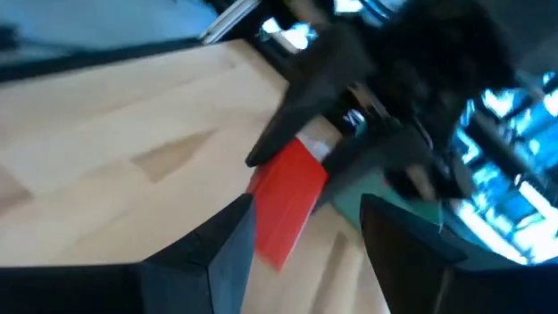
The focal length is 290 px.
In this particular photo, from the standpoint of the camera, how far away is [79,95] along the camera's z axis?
263 millimetres

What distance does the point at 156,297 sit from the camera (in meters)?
0.041

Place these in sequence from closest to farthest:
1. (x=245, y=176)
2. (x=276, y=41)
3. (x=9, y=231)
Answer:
(x=9, y=231) < (x=245, y=176) < (x=276, y=41)

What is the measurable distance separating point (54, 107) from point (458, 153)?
0.306m

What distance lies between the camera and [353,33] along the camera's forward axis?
0.483 feet

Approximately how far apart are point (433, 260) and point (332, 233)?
0.293 m

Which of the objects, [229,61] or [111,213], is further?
[229,61]

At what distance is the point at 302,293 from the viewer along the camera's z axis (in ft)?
0.881

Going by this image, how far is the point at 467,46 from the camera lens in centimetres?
13.7

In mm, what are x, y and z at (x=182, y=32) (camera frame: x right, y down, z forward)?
(-144, -186, 434)

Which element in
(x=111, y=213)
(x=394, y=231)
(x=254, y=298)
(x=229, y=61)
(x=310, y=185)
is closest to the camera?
(x=394, y=231)

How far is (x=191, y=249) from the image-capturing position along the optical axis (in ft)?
0.215

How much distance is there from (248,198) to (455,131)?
0.454ft

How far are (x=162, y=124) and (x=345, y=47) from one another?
0.218 m

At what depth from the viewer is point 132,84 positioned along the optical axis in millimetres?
310

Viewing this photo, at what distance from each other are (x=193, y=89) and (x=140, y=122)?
9.8cm

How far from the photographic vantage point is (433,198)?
19.3cm

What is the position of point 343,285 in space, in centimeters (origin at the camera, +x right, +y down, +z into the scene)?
(6.8, 13.5, 30.3)

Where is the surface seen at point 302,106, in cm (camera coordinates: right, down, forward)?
(1.2, -2.5, 14.4)

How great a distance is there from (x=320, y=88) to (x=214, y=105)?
24.6 centimetres

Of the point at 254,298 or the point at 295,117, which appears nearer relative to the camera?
the point at 295,117

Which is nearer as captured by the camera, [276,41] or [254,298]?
[254,298]

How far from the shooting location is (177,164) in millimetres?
278
